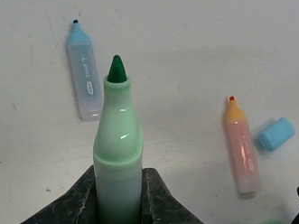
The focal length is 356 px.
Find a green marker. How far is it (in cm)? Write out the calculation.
Pixel: (117, 152)
Edge pixels: (95, 184), (141, 185)
Size in pixels = sqrt((141 - 95)^2 + (185 - 184)^2) = 46 px
Actual size ≈ 1.4 cm
Distance from the camera = focal length * actual size / size in pixels = 356 * 1.4 / 46 = 10.8 cm
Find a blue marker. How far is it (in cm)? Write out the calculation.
Pixel: (83, 71)
Edge pixels: (74, 20), (93, 120)
Size in pixels = sqrt((93 - 74)^2 + (120 - 20)^2) = 102 px
Actual size ≈ 10.4 cm
Distance from the camera = focal length * actual size / size in pixels = 356 * 10.4 / 102 = 36.3 cm
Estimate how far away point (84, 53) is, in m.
0.343
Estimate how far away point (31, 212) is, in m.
0.299
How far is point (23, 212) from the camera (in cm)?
29.7
